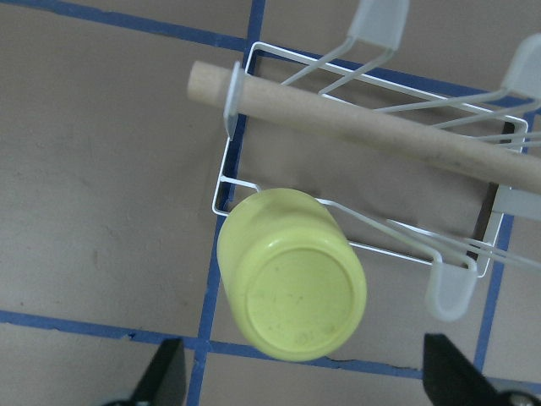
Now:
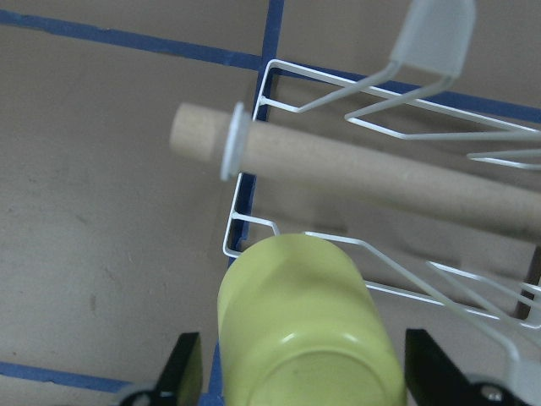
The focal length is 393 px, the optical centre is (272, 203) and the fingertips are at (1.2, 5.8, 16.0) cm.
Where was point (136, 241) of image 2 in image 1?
[134, 202]
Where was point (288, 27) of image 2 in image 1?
[270, 14]
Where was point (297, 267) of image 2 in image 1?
[280, 205]
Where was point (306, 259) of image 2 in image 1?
[286, 200]
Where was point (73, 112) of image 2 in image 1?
[77, 85]
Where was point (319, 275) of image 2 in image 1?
[295, 208]
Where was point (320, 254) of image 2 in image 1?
[297, 197]
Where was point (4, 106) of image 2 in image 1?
[14, 78]
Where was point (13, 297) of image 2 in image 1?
[20, 252]
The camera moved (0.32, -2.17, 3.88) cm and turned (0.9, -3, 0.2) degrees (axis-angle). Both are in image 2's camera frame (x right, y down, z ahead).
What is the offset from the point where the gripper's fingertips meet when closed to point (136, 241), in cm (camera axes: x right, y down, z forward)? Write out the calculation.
Match in image 1: (134, 202)
Lens distortion: small
With the camera's turn undone = (134, 202) rotated by (-0.9, 3, -0.2) degrees = (157, 209)
Parallax in y = 209 − 241 = -32 px
Pixels from centre = 209 − 203 = 6 px
Depth = (focal length × move down − pixels from centre × move ahead) / parallax = (393 × (-2.17) − 6 × 3.88) / (-32) = (-852.81 − 23.28) / (-32) = -876.09 / (-32) = 27.4 cm
Right of the camera = (x − centre x) × depth / focal length = (136 − 272) × 27.4 / 393 = -9.5 cm
Down from the camera = (y − centre y) × depth / focal length = (241 − 203) × 27.4 / 393 = 2.6 cm
Offset = (right, down, depth) − fingertips = (-9.5, 2.6, 27.4) − (1.2, 5.8, 16.0) = (-10.7, -3.2, 11.4) cm
If I closed now, would that point be between the fingertips? no
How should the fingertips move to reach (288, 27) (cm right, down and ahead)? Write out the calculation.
Match in image 1: (270, 14)
Lens distortion: small
With the camera's turn undone = (270, 14) rotated by (-0.9, 3, -0.2) degrees = (290, 21)
Parallax in y = 21 − 27 = -6 px, too small to triangulate
Depth ≈ 26.1 cm
Right of the camera = (x − centre x) × depth / focal length = (288 − 272) × 26.1 / 393 = 1.1 cm
Down from the camera = (y − centre y) × depth / focal length = (27 − 203) × 26.1 / 393 = -11.7 cm
Offset = (right, down, depth) − fingertips = (1.1, -11.7, 26.1) − (1.2, 5.8, 16.0) = (-0.1, -17.5, 10.1) cm
If I closed now, would that point be between the fingertips? no
